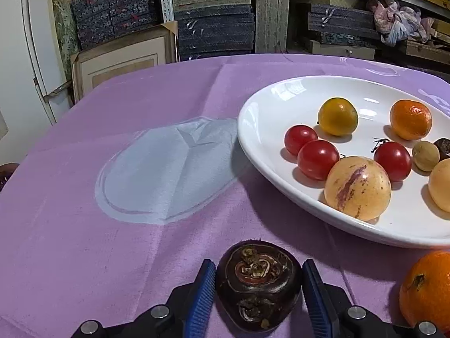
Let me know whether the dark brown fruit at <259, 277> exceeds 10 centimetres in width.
no
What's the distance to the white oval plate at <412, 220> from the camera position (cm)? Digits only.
15.5
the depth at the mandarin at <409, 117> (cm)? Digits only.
20.2
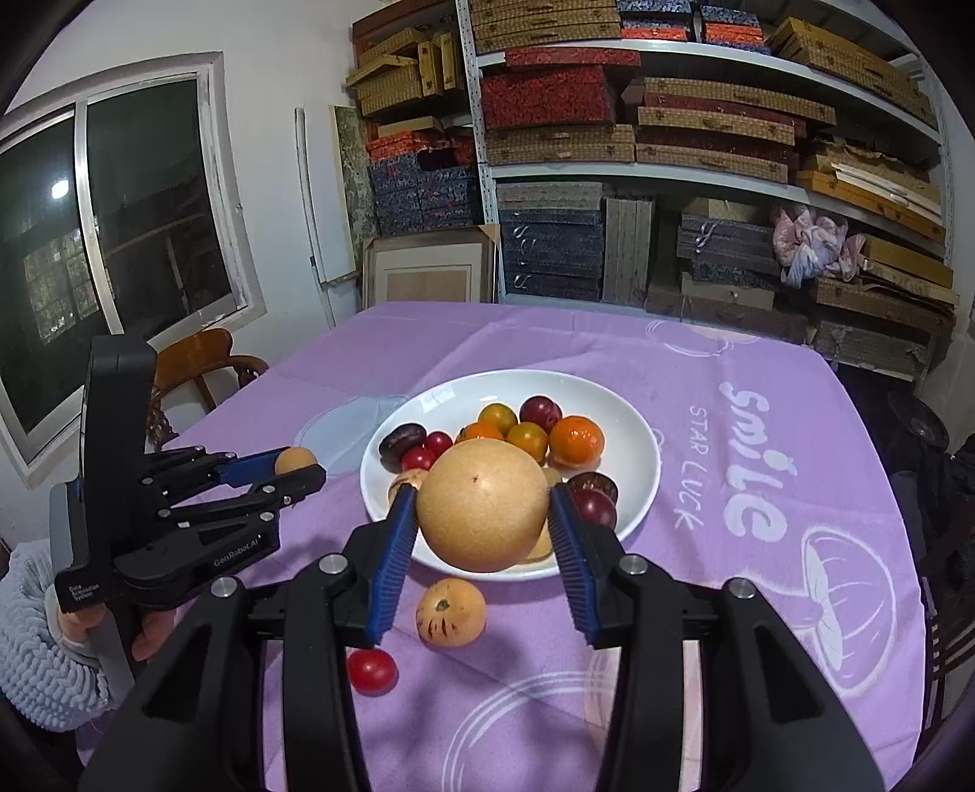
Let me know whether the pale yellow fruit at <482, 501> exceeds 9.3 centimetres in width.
no
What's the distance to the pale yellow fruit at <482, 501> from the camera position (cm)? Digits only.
10.8
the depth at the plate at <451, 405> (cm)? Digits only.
40.9
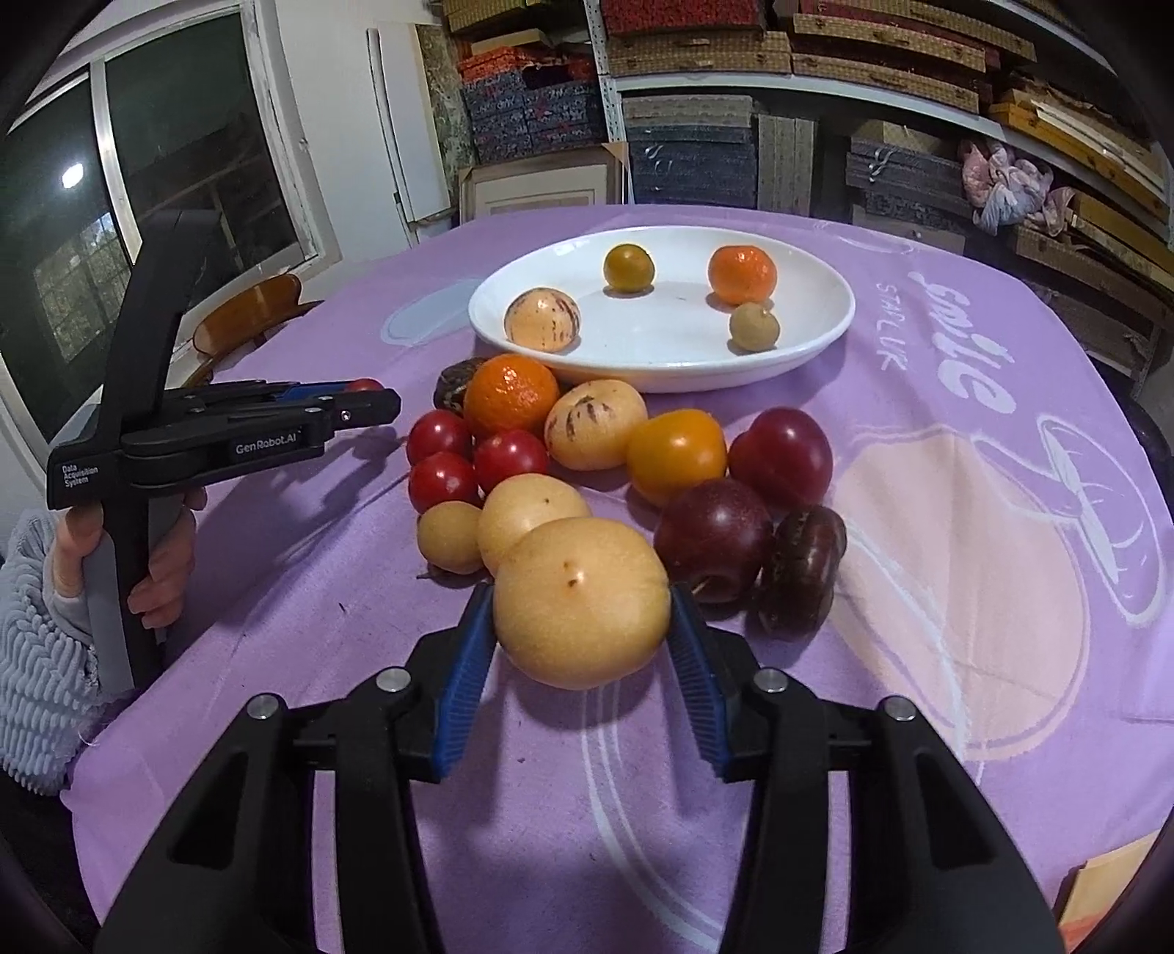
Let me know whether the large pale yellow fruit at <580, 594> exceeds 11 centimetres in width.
no
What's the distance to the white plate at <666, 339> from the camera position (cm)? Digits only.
26.0
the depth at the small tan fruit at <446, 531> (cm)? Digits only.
15.8
